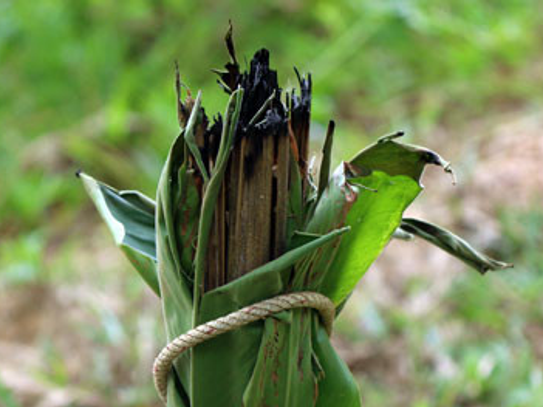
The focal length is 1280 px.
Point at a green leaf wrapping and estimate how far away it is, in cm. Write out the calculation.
Position in the image: (127, 225)
Edge pixels: (81, 172), (158, 293)
Size in the image = √((158 - 81)² + (293 - 172)²) = 143 px
Actual size ≈ 7.9 cm
Distance = focal length · actual size / size in the image = 1280 · 7.9 / 143 = 70.7 cm
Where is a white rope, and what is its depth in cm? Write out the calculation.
Position in the image: (234, 325)
Edge pixels: (153, 362), (322, 294)
Size in the image = √((322 - 153)² + (362 - 294)²) = 182 px
Actual size ≈ 9.1 cm
Distance = focal length · actual size / size in the image = 1280 · 9.1 / 182 = 64.0 cm
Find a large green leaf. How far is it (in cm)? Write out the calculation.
Position in the image: (373, 206)
Edge pixels: (330, 297), (402, 144)
Size in the image = √((402 - 330)² + (297 - 144)²) = 169 px
Actual size ≈ 8.9 cm
Distance = focal length · actual size / size in the image = 1280 · 8.9 / 169 = 67.4 cm
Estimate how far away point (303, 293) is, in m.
0.651
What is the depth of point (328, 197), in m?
0.655
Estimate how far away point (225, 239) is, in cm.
65.1
